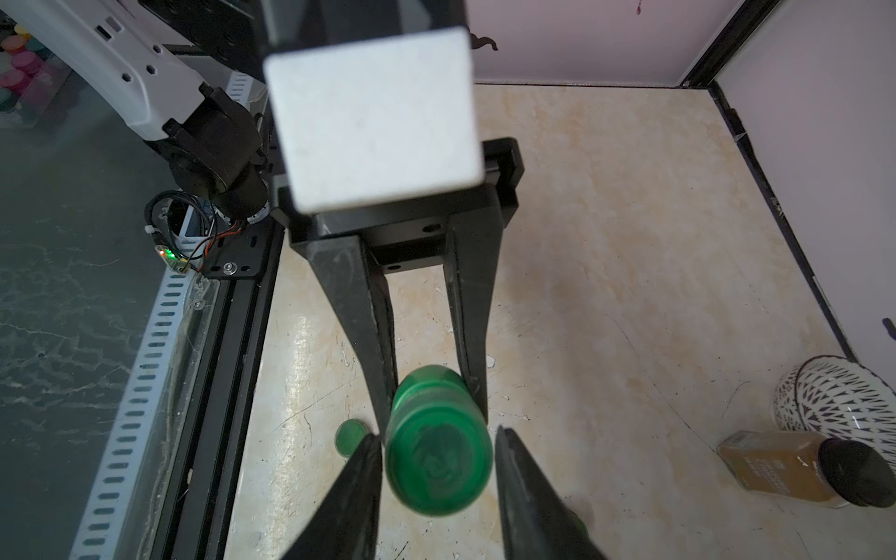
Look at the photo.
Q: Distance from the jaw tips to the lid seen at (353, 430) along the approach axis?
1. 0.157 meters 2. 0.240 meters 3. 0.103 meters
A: 1
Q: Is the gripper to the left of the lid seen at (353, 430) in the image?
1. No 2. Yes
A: 1
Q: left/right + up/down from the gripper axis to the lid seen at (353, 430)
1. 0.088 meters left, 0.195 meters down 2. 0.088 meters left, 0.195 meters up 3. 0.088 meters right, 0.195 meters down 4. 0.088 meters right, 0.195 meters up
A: 1
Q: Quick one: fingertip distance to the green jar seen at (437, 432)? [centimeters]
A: 0.5 centimeters
